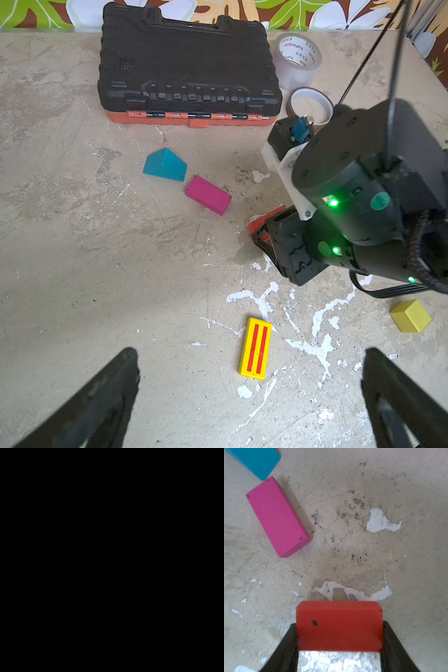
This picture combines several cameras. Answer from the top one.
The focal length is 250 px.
lateral/vertical alignment correction for the black tool case at <189, 62>
left by 8.8cm, up by 11.8cm
Depth to the teal wedge at <165, 165>, please.
roughly 34.5cm
Lateral offset, tool tip to the teal wedge at <165, 165>?
left by 11.3cm
Robot, is the striped yellow brick at <255, 348> under 9cm from your finger tips? (Y/N)
N
How far apart are the fingertips and the yellow-green cube at <410, 315>?
roughly 32.3cm
how far forward along the gripper's axis is the black tool case at <189, 62> relative to the finger tips
roughly 37.9cm
